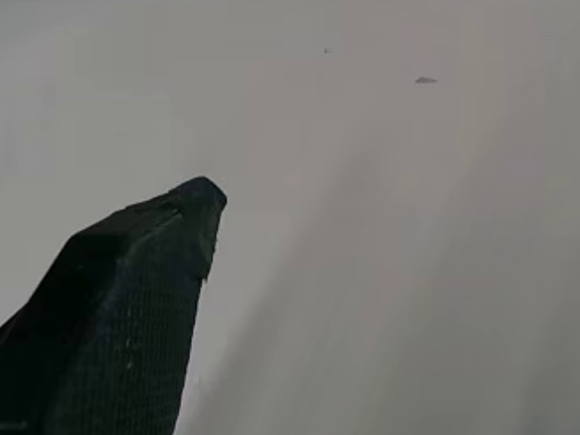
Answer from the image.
Looking at this photo, what's the depth of point (497, 196)?
[A] 10.2 cm
[B] 20.2 cm
B
How far is it from point (77, 387) over to point (497, 196)?
[A] 10.3 cm
[B] 15.9 cm
[C] 6.7 cm
[D] 24.4 cm
B
How much distance separates the camera from point (70, 345)?
[A] 13.6 cm
[B] 6.8 cm
[C] 27.5 cm
B
What's the range from the camera to point (352, 297)?
[A] 44.6 cm
[B] 19.6 cm
[C] 29.6 cm
B
Checking: how far is point (70, 345) from point (414, 208)?
[A] 7.0 cm
[B] 15.1 cm
B
Find the distance between point (414, 208) and the camera.
[A] 20.7 cm
[B] 10.5 cm
[C] 14.7 cm
[D] 29.1 cm
A
